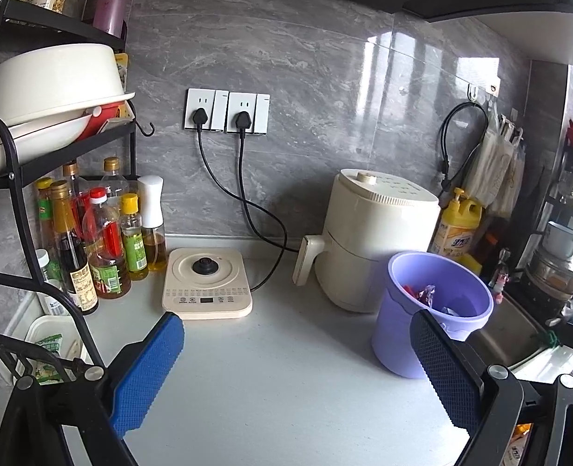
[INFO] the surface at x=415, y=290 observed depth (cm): 50
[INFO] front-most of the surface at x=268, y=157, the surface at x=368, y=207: surface at x=368, y=207
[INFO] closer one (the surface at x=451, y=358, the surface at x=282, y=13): surface at x=451, y=358
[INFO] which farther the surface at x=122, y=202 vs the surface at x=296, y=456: surface at x=122, y=202
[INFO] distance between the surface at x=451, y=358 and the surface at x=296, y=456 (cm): 33
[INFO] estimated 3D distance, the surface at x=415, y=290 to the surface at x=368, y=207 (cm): 19
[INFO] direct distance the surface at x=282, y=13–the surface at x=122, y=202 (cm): 50
